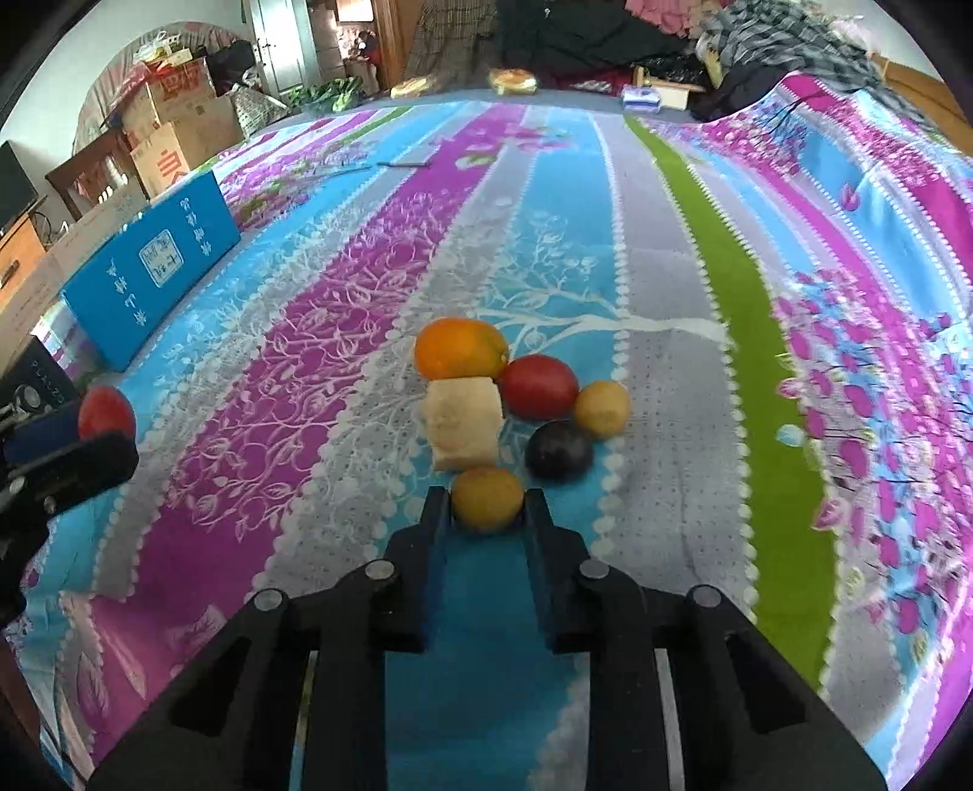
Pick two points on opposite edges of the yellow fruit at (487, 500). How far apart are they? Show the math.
Actual size: about 2.1 cm
Edge pixels: (486, 467), (489, 533)
Size in pixels = sqrt((489 - 486)^2 + (533 - 467)^2) = 66 px
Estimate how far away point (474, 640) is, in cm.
9.8
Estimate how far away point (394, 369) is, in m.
0.167
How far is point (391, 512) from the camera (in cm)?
12.8
